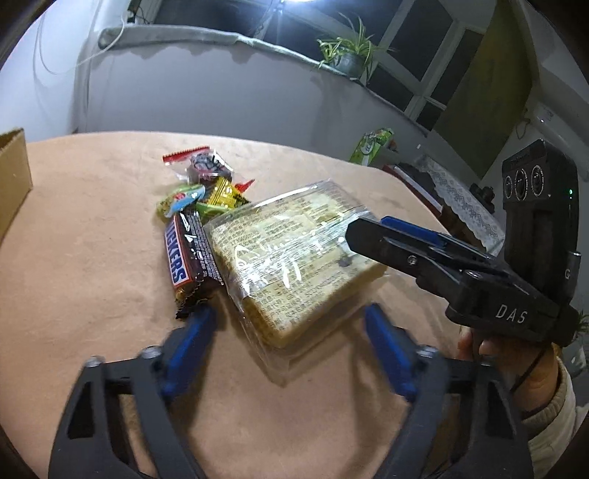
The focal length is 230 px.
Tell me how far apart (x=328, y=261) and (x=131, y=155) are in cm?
23.7

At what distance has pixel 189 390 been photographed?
8.8 centimetres

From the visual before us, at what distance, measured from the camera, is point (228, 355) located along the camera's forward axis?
0.110m

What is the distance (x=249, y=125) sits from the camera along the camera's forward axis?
0.680 m

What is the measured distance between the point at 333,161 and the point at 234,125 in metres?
0.442

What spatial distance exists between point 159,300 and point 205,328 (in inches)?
1.53

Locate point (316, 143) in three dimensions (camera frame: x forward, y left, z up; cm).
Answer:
(85.3, -10.6, 41.3)

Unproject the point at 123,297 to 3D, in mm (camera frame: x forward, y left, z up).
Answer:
(104, 98, -31)

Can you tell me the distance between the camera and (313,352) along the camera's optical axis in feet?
0.428

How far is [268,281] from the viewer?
11.3 cm

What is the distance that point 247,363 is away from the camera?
0.111 meters

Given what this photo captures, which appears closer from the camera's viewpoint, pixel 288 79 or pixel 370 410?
pixel 370 410

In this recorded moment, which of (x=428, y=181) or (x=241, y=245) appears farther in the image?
(x=428, y=181)

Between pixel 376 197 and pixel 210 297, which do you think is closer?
pixel 210 297

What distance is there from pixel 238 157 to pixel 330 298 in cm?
22.7

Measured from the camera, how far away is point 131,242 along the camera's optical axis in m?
0.131

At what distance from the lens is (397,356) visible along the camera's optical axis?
75 mm
